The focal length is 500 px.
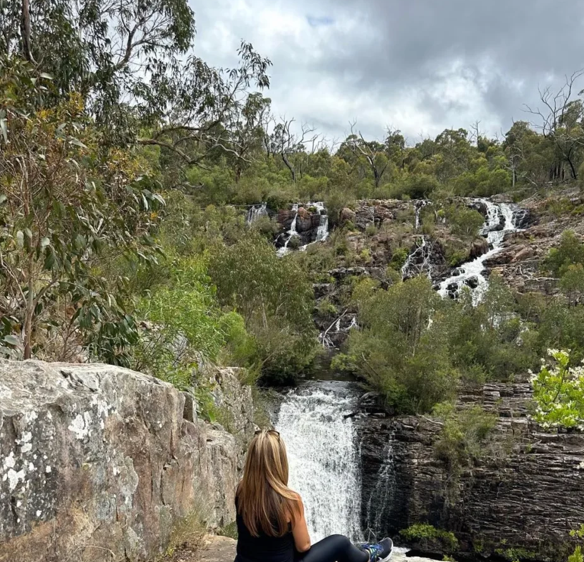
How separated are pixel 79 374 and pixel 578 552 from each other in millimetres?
5514

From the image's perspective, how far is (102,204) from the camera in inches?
187

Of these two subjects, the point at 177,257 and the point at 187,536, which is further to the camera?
the point at 177,257

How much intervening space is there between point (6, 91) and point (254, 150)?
1558 centimetres

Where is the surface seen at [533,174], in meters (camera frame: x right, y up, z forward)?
(20.06, 8.85, 42.53)

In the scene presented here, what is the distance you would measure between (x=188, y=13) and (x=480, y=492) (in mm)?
14023

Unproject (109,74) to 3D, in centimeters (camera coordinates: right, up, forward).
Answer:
(-388, 438, 1072)

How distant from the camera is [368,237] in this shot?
35936 millimetres

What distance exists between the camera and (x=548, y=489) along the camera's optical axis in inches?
519

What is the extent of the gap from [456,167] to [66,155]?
1973 inches

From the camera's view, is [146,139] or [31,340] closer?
[31,340]

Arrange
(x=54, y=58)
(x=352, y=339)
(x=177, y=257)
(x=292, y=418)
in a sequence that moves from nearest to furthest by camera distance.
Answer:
(x=54, y=58) → (x=177, y=257) → (x=292, y=418) → (x=352, y=339)

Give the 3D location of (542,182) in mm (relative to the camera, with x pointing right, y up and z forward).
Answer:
(20448, 8011, 41705)

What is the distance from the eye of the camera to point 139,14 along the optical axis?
1140 centimetres

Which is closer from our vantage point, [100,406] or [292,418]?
[100,406]

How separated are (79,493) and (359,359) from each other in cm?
1538

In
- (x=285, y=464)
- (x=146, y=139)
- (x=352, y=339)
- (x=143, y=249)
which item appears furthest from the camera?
(x=352, y=339)

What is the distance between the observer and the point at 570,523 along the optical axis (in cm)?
1299

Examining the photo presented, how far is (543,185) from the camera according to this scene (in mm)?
40941

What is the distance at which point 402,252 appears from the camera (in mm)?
33380

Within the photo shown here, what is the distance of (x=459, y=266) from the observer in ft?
102

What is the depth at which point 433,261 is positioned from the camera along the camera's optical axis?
32.5 metres

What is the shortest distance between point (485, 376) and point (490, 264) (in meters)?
14.3
